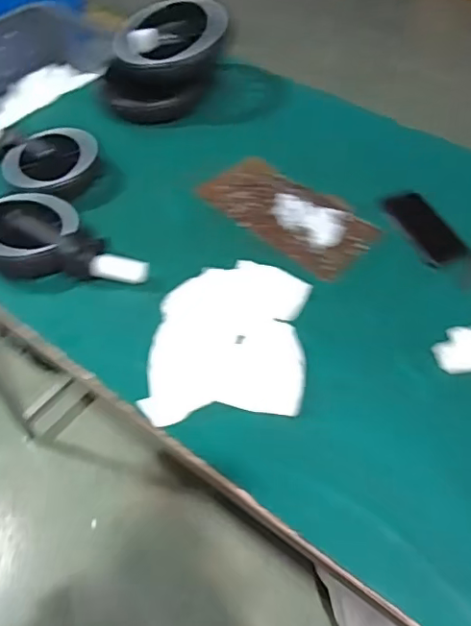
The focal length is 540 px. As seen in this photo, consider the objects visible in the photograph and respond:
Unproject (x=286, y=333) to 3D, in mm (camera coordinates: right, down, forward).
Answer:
(70, 28, 741)

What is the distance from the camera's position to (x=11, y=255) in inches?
30.74

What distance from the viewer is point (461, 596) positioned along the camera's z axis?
583mm

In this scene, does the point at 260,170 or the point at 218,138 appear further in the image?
the point at 218,138

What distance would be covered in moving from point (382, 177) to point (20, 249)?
0.651 meters

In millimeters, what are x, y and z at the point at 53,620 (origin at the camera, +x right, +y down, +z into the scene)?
(-393, 664, 1161)

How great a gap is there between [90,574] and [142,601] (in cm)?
13.1

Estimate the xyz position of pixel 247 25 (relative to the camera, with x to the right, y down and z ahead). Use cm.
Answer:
(5.3, -126.9, 240.4)

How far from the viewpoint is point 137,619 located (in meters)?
1.166

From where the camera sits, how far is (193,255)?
0.838m

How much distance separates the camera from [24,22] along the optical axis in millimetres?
1550

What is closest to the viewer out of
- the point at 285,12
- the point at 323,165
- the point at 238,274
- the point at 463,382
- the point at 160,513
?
the point at 463,382

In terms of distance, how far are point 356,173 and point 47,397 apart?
0.918 meters

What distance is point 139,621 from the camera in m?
1.165

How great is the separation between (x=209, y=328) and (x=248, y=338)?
5.7 cm

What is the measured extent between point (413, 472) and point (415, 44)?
1924 millimetres

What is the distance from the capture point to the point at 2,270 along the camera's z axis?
0.779 meters

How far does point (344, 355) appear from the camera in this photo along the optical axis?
738mm

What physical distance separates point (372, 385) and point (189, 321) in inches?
10.34

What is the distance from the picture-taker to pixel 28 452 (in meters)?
1.367

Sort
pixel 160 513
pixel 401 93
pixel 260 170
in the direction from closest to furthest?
pixel 260 170 < pixel 160 513 < pixel 401 93

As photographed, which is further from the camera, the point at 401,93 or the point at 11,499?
the point at 401,93

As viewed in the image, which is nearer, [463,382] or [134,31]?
[463,382]
